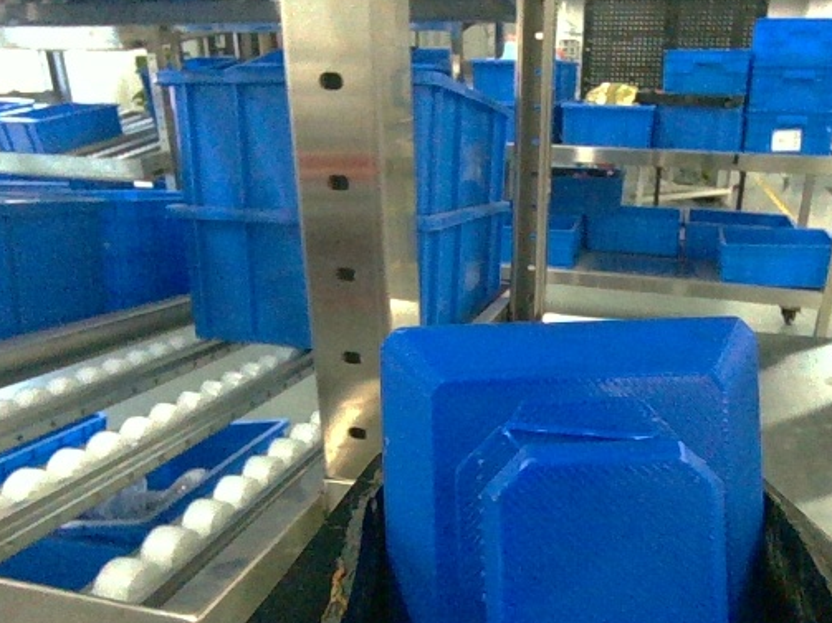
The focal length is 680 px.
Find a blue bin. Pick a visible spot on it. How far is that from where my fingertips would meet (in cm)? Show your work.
Where the fingertips would meet: at (561, 484), depth ≈ 10.0 cm
Blue bin: at (571, 461), depth ≈ 6.7 cm
Forward = object depth - fingertip depth = 6.7 - 10.0 = -3.3 cm
Right of the fingertips ≈ -0.2 cm
Down from the fingertips ≈ -1.0 cm
Total distance = √(forward² + right² + down²) = √((-3.3)² + (-0.2)² + (-1.0)²) = 3.5 cm
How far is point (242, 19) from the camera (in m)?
1.115
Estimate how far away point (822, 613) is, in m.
0.068
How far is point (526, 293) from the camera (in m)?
1.064
